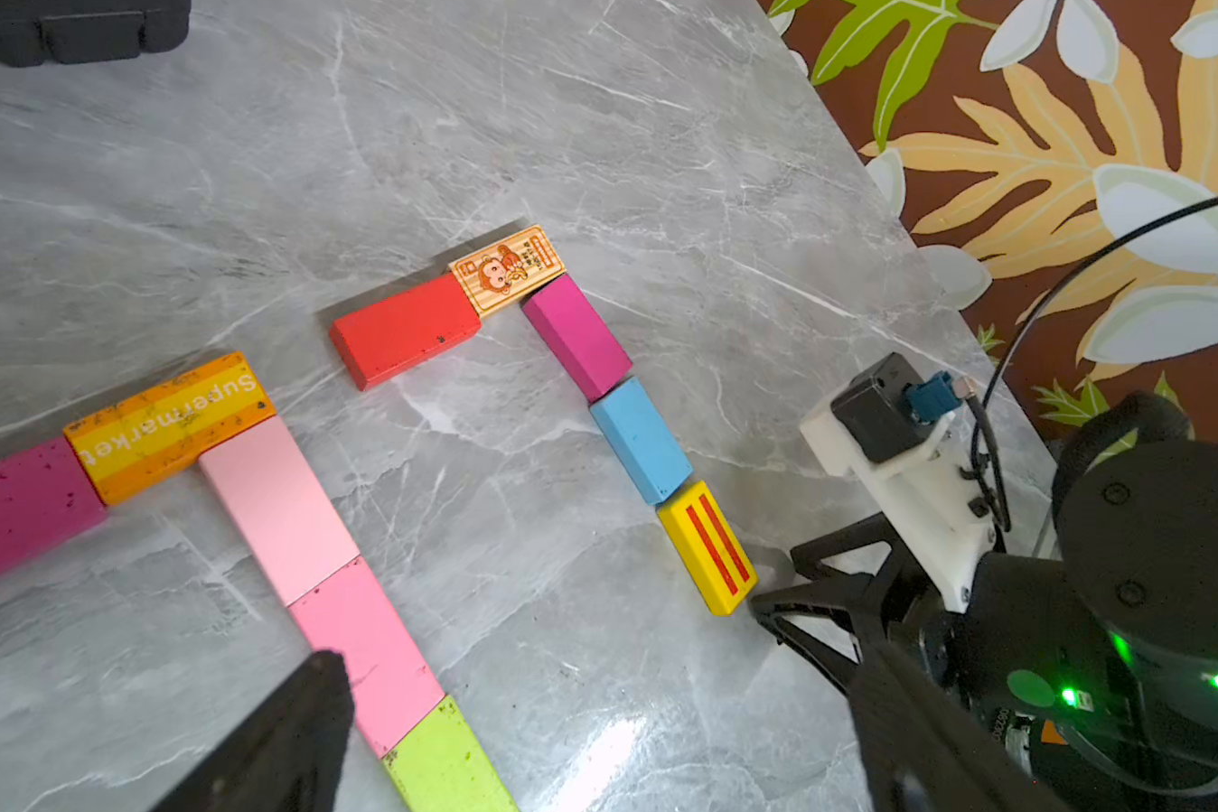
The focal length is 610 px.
The red block @ <408, 327> measures 3cm across.
Of the pair the printed wooden block @ <144, 440> and the red block @ <408, 327>, the one farther out is the red block.
At full length, the red block @ <408, 327> measures close to 6cm.
